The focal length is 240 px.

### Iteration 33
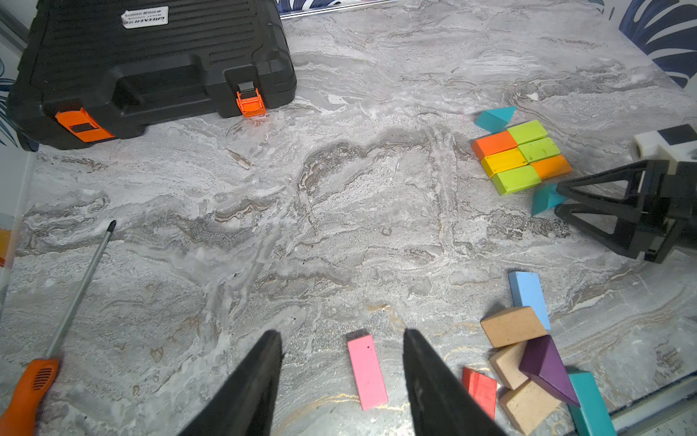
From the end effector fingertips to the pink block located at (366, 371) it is 20.4 cm.

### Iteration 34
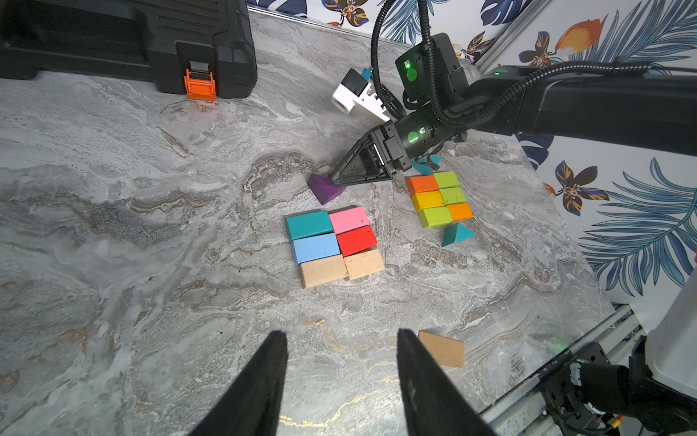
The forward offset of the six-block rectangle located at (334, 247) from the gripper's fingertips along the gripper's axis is 21.0 cm.
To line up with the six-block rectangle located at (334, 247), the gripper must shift left.
